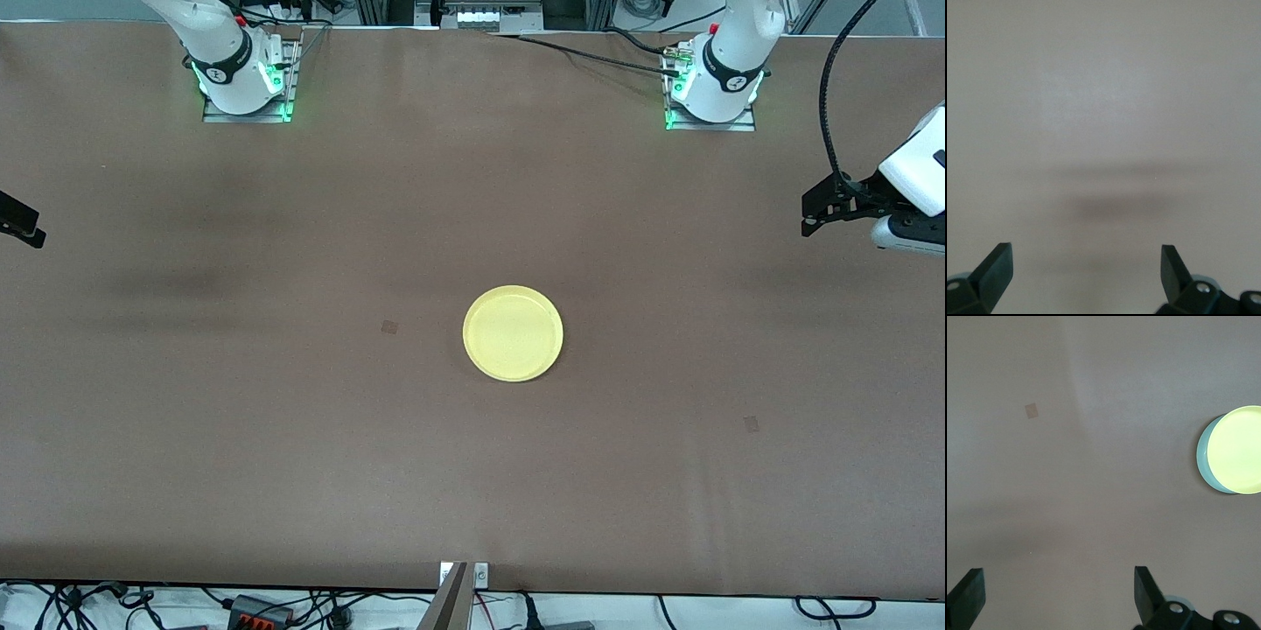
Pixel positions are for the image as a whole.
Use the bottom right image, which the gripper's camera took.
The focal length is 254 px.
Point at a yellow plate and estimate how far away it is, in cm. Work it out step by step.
Position in the image: (1247, 449)
Edge pixels: (1245, 406), (1245, 493)
Apparent size = 493 - 406 = 87 px
Actual size ≈ 18.5 cm
Distance = focal length * actual size / apparent size = 254 * 18.5 / 87 = 54.0 cm
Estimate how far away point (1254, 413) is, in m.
0.533
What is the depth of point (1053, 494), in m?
0.565
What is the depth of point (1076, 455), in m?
0.557
